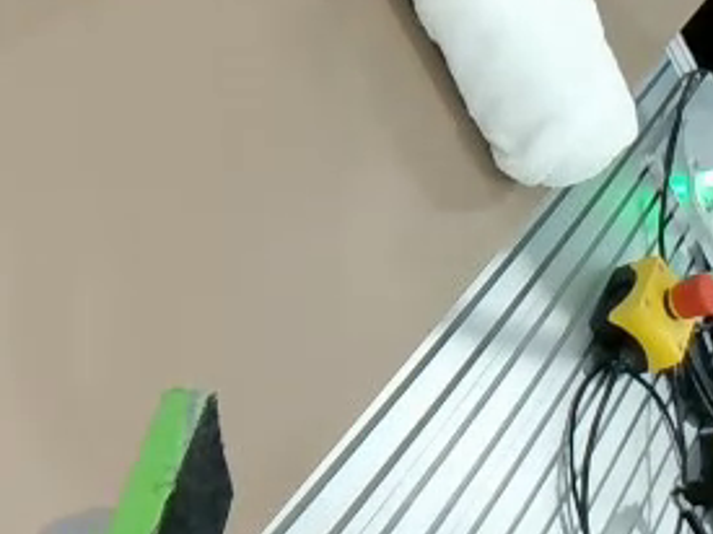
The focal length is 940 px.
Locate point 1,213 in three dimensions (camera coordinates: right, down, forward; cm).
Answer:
(-12.8, -1.6, 32.3)

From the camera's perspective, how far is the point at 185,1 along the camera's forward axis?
15.61 inches

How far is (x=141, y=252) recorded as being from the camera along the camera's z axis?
0.360m

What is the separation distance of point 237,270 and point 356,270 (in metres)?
0.068

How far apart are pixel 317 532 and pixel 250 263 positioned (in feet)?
0.774

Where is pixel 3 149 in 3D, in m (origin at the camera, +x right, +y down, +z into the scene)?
(-0.130, -0.040, 0.328)

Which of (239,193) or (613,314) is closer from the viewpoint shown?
(239,193)

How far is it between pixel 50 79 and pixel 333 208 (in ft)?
0.481

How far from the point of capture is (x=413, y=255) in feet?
1.529

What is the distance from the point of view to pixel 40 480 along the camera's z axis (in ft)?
1.028

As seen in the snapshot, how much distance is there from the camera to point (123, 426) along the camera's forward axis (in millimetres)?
340

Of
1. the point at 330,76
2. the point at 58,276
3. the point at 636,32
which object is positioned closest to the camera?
the point at 58,276

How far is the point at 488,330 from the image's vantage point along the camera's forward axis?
2.352ft

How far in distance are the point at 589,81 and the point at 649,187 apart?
1.637 feet

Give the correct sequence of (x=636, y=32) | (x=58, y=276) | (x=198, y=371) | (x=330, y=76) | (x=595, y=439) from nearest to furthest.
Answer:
(x=58, y=276) < (x=198, y=371) < (x=330, y=76) < (x=636, y=32) < (x=595, y=439)

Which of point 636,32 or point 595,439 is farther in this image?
point 595,439

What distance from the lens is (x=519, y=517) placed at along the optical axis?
69.1 cm

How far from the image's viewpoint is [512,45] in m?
0.470

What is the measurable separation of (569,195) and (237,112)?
19.40 inches

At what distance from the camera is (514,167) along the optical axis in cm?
50.6

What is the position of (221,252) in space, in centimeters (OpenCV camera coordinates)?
(-5.6, -0.5, 38.8)

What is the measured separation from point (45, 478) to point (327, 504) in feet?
0.932

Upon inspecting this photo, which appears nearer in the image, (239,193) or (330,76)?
(239,193)
